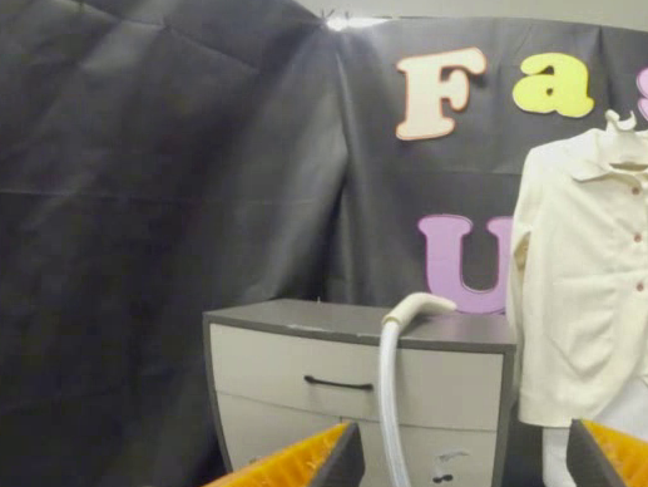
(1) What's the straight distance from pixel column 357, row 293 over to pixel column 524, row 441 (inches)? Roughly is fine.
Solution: 24 inches
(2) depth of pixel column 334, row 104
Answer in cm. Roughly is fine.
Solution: 114 centimetres
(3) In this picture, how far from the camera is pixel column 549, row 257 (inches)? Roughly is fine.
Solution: 24 inches
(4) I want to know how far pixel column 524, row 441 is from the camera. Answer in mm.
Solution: 812 millimetres
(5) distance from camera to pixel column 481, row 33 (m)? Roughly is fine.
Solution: 1.03 metres
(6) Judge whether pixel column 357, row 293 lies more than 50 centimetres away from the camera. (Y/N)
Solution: Y
